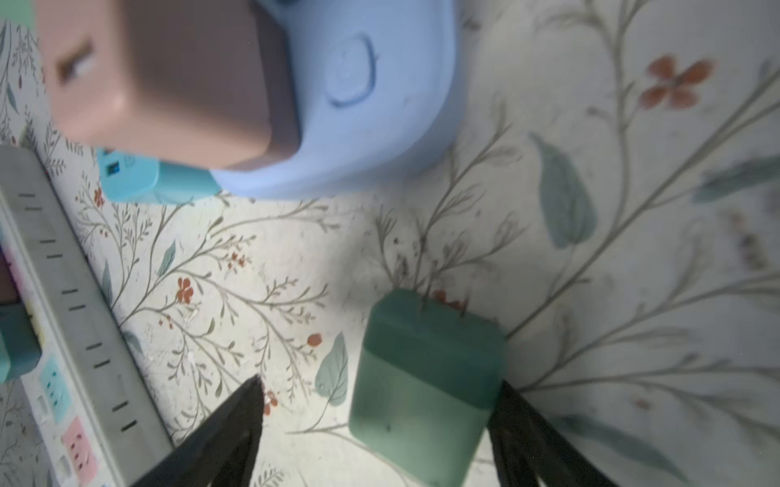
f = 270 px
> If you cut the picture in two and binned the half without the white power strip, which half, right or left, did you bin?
right
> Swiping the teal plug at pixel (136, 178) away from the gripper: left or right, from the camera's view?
left
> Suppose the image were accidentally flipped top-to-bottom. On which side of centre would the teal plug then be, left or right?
left
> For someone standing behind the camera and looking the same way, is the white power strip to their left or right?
left
